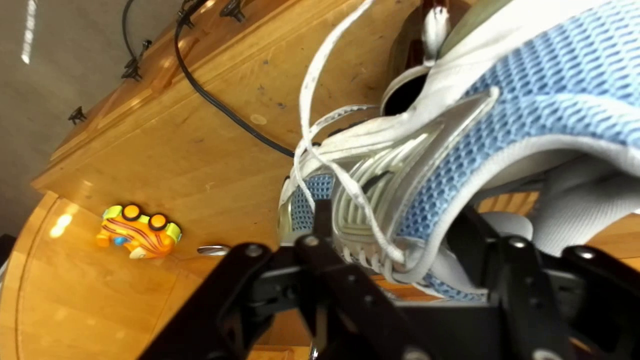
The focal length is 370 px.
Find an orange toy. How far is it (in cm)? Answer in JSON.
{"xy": [140, 233], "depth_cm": 59.5}
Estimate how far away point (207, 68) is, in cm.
35.1
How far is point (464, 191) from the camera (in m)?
0.14
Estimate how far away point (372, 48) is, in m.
0.29
